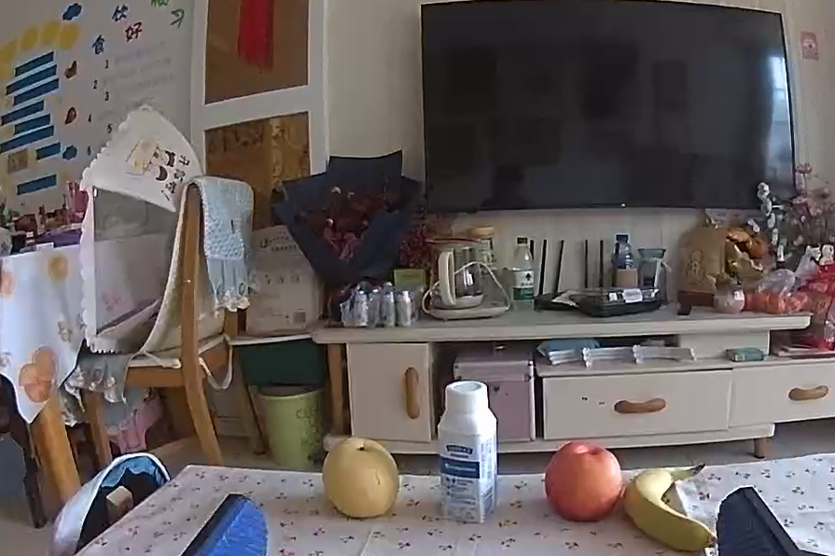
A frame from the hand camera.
To guard the yellow pear against a sideways collision with the red apple, on which side of the yellow pear should a bumper go, left or right?
a. left
b. right
Answer: b
Suppose the banana is dragged straight away from the yellow pear. Which way does it move in the camera's view, left or right?
a. left
b. right
Answer: b
A puck slides from the banana horizontally toward the left border of the image. Will it go over the image's central vertical line?
a. yes
b. no
Answer: a
